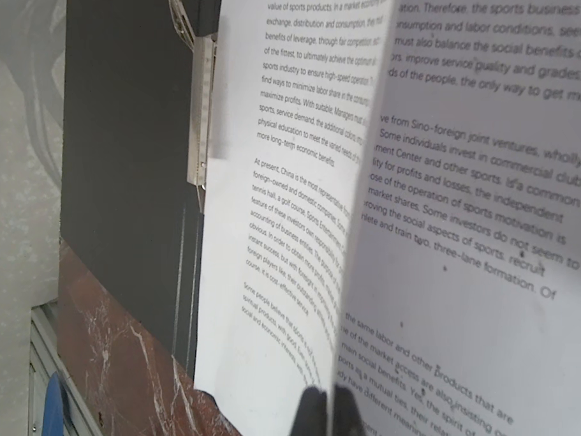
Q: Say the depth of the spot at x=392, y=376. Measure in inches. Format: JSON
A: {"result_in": 6.9}
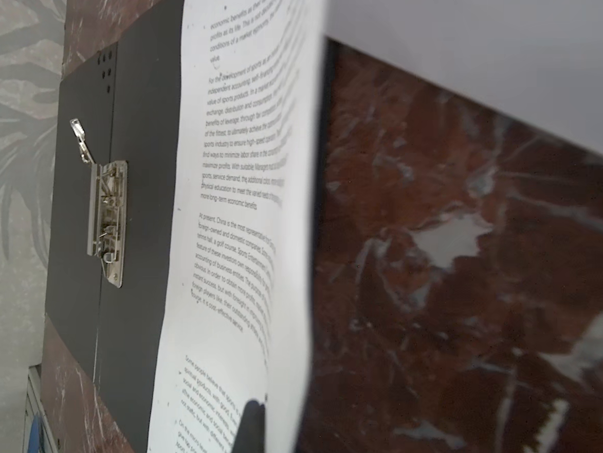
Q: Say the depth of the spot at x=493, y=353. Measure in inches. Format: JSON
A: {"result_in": 4.1}
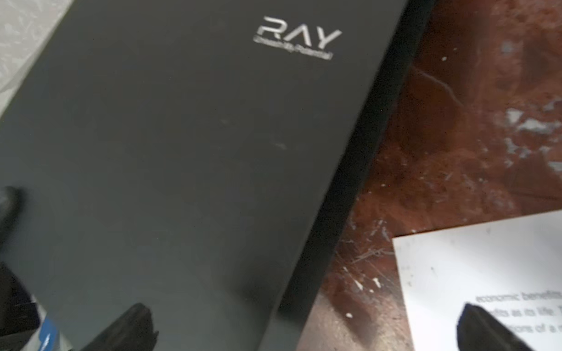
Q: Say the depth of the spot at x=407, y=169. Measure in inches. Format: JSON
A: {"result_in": 6.3}
